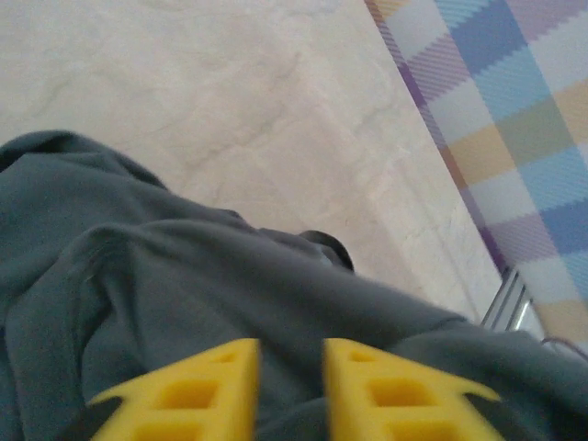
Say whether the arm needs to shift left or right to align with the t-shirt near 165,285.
left

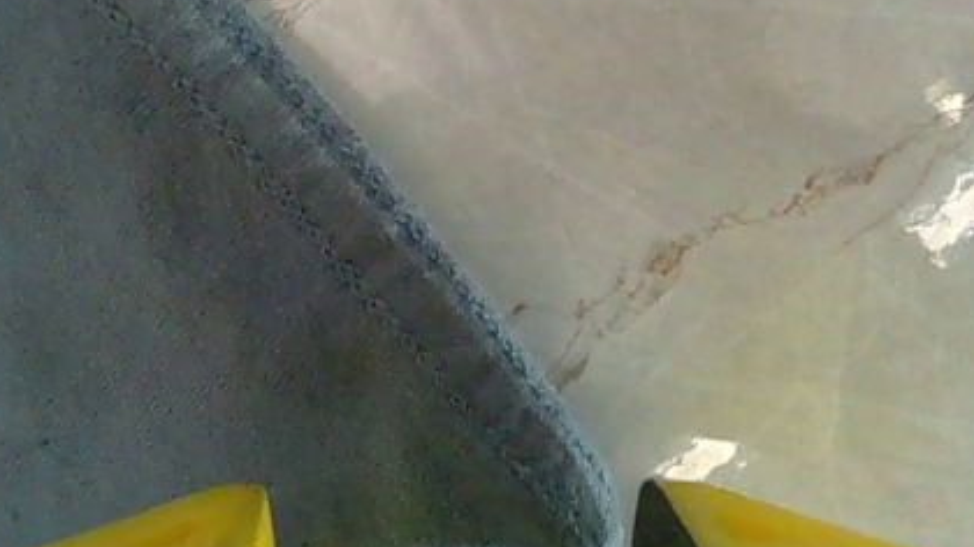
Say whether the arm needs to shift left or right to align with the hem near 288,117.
left

